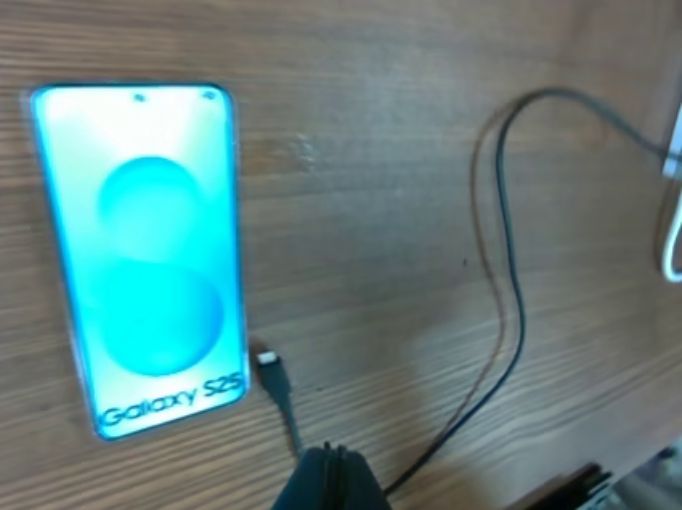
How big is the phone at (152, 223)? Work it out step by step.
True size ≈ 14.0 cm
Endpoints: (127, 86), (187, 416)
Size in the image = √((187 − 127)² + (416 − 86)²) = 335 px
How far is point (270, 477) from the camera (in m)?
0.292
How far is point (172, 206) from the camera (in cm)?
20.2
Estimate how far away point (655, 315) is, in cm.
51.2
